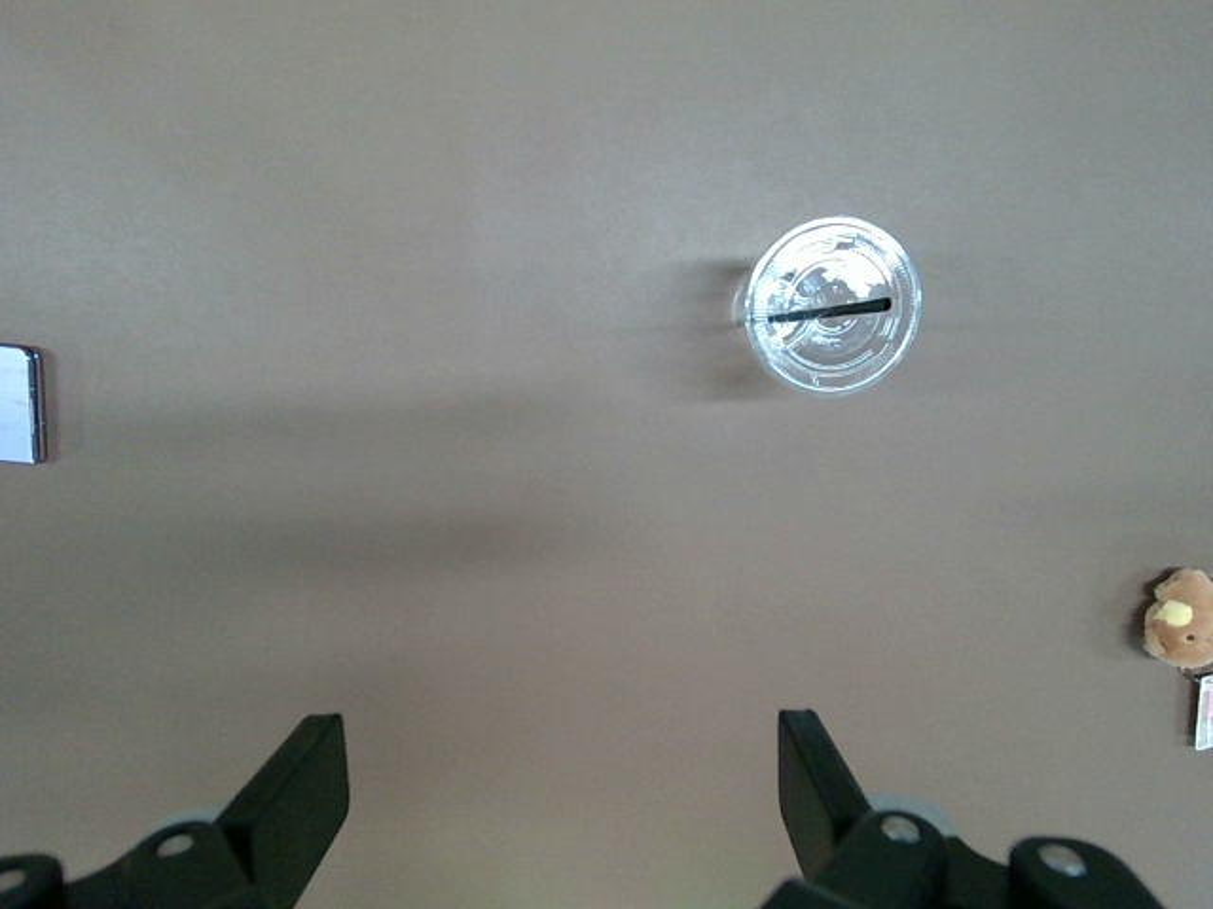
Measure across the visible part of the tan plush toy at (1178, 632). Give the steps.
True span: about 7.6 cm
Opposite edges: (1178, 570), (1178, 667)
Span in the image = 667 - 570 = 97 px
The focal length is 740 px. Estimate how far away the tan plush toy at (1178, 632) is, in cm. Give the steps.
Depth = focal length * true span / span in the image = 740 * 7.6 / 97 = 58.0 cm
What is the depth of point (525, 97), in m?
0.505
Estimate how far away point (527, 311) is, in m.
0.534
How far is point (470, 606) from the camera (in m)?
0.579
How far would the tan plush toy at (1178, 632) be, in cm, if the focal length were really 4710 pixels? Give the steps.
Depth = focal length * true span / span in the image = 4710 * 7.6 / 97 = 369.0 cm
